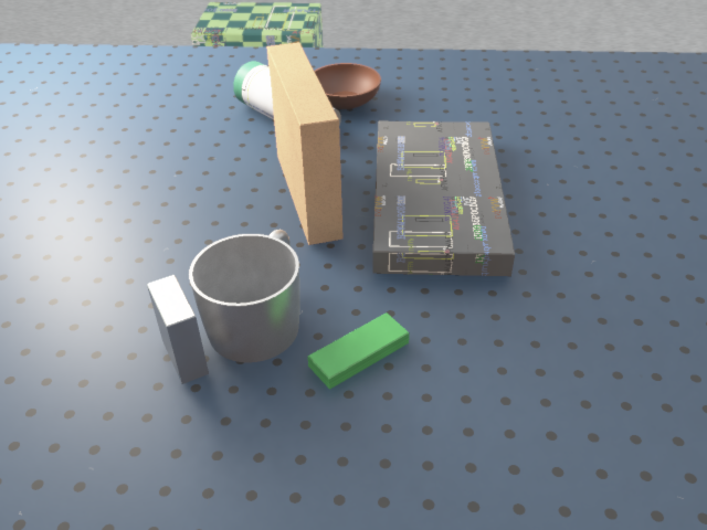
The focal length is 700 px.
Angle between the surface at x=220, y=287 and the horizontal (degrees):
85
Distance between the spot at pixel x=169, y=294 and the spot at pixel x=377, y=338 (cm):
14.6
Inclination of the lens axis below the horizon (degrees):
41
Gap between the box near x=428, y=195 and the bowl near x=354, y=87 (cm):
5.4
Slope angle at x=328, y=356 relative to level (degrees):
0
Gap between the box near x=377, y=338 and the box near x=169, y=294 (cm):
6.9
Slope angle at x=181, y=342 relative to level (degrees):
90
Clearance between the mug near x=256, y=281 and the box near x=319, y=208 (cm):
3.8
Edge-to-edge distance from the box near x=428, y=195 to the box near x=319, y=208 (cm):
2.7
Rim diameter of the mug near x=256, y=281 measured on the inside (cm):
7.1
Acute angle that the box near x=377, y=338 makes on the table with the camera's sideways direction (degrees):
37
